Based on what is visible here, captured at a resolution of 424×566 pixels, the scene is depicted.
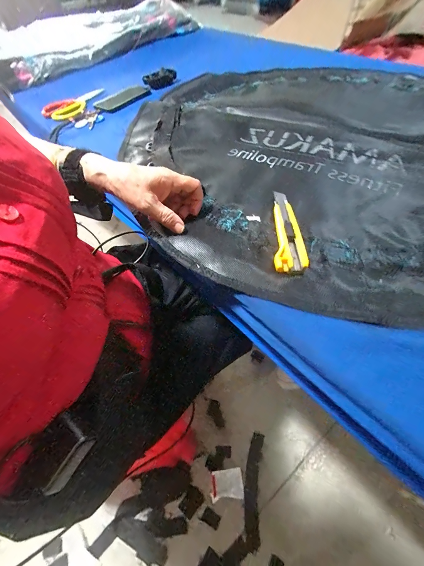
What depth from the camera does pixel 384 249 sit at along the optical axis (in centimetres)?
33.6

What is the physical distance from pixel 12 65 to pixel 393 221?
1.193m

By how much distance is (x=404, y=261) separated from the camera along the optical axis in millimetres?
321

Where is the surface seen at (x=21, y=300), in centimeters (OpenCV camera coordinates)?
(-19.5, 1.8, 25.3)

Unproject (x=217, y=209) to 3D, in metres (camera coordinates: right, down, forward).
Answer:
(0.009, -0.121, 0.404)

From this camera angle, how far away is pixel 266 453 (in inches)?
31.97

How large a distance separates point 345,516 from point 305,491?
11.7 cm

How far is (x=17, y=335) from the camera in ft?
0.843

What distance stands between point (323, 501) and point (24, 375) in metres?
0.901

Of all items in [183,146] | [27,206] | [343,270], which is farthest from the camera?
[183,146]

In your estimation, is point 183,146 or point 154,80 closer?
point 183,146

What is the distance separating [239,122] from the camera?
21.75 inches

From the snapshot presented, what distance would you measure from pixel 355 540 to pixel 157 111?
1.254 meters

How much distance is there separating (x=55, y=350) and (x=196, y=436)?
2.432ft

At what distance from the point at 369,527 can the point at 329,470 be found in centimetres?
14.7

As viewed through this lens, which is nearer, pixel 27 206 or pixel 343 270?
pixel 27 206

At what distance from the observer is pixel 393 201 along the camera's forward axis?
0.389m

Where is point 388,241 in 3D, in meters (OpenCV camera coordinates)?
(0.248, -0.059, 0.347)

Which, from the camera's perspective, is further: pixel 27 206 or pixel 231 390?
pixel 231 390

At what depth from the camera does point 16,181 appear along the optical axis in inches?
6.96

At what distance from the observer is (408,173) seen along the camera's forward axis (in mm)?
425

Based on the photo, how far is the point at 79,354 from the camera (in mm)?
285

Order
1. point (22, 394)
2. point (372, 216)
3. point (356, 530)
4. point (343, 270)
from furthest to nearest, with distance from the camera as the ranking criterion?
point (356, 530) → point (372, 216) → point (343, 270) → point (22, 394)
